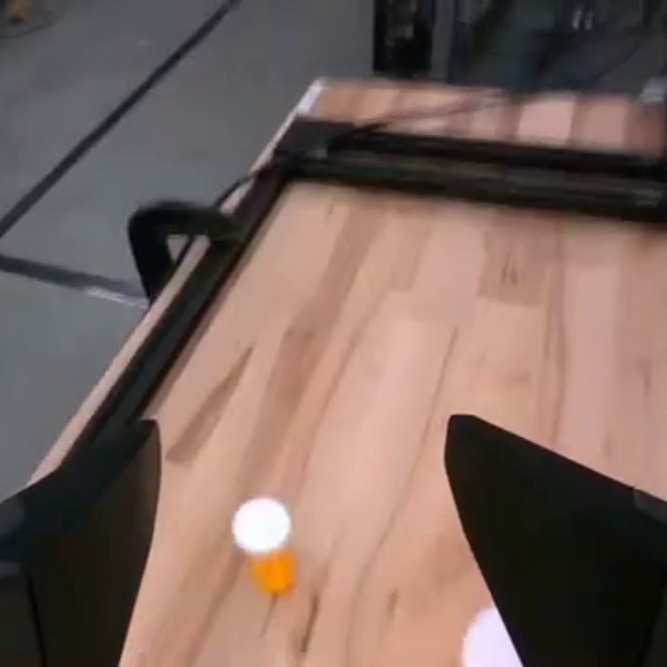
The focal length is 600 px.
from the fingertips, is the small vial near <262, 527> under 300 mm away yes
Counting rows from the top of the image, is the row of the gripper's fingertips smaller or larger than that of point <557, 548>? smaller
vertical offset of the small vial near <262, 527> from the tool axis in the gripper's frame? down 115 mm
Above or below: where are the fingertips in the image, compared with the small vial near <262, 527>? above
